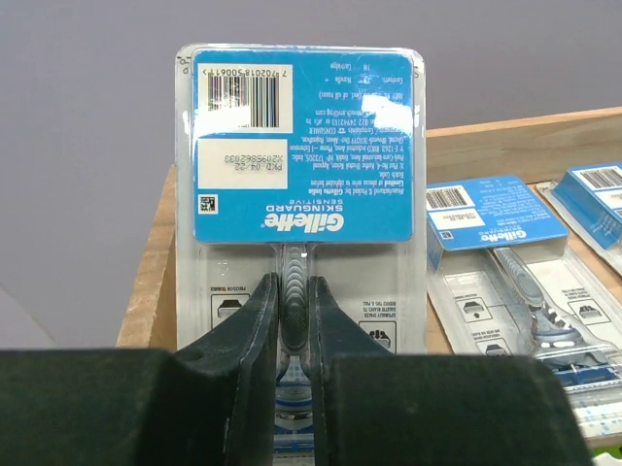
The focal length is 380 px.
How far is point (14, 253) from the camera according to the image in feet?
1.526

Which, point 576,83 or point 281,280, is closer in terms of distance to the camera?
point 281,280

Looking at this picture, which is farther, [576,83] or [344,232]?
[576,83]

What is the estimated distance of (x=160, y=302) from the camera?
180 millimetres

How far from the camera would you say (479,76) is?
0.341 meters

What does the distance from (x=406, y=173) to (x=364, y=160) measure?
14mm

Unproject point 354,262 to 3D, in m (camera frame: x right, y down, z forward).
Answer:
(0.015, 0.009, 0.139)

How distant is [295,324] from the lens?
129 millimetres

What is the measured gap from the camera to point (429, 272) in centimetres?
24.4

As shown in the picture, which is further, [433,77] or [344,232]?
[433,77]

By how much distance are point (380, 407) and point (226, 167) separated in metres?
0.101

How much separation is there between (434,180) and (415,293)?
17.2 cm

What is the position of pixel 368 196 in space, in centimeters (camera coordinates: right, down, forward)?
(1.8, -1.3, 12.1)

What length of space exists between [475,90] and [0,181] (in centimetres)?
48.9

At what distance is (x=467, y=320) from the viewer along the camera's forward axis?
0.214 m

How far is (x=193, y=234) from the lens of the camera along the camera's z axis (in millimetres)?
122

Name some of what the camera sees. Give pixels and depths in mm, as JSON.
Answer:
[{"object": "shelf", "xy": [486, 146], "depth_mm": 281}, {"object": "shelved packs", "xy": [505, 262], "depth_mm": 223}]

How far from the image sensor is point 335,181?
121mm
